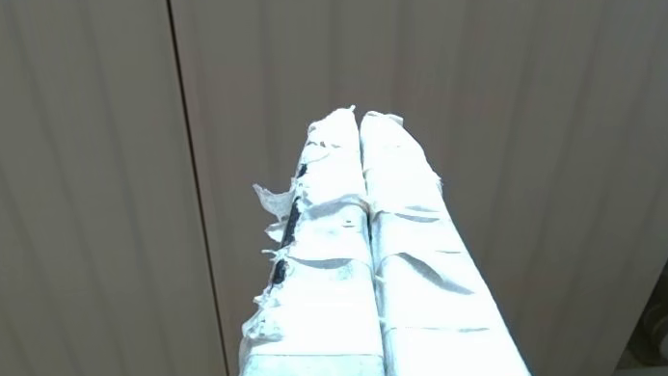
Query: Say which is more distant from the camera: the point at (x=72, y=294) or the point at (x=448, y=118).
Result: the point at (x=72, y=294)
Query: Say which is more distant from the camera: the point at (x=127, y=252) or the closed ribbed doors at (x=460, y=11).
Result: the point at (x=127, y=252)
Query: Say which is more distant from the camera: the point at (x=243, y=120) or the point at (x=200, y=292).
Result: the point at (x=200, y=292)
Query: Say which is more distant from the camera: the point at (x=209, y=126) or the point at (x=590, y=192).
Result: the point at (x=590, y=192)
